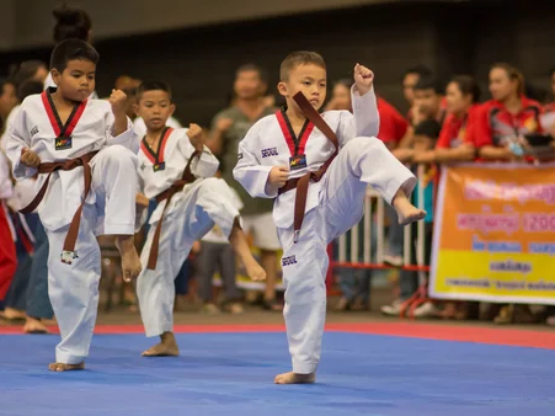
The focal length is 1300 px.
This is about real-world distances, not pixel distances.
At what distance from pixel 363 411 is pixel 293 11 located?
43.9 feet

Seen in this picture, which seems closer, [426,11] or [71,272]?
[71,272]

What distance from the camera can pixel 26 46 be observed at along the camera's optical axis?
23.5 meters

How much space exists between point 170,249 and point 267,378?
1.64 metres

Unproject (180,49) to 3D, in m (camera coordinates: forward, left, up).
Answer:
(21.25, 1.59, 2.59)

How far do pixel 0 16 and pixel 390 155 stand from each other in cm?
1931

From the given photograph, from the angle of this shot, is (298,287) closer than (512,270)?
Yes

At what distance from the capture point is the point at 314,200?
5984 millimetres

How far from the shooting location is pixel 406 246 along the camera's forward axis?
36.7ft

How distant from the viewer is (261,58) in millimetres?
19377

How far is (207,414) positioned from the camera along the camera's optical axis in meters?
4.79

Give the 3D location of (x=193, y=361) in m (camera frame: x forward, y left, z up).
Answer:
(7.20, 0.46, -0.85)

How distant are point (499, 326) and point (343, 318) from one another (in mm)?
1602

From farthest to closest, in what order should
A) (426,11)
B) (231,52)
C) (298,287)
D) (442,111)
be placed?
(231,52) → (426,11) → (442,111) → (298,287)

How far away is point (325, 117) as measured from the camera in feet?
19.9

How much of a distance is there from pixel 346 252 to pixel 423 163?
4.43 feet

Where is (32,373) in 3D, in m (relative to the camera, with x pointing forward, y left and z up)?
(6.36, 1.20, -0.81)

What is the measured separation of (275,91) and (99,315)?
7953mm

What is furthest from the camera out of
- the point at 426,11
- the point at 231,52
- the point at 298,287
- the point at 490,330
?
the point at 231,52

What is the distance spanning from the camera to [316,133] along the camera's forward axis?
6.03 metres

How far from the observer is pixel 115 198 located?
6.43 metres

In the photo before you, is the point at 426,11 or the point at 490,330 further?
the point at 426,11

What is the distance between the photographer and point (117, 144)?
663 cm
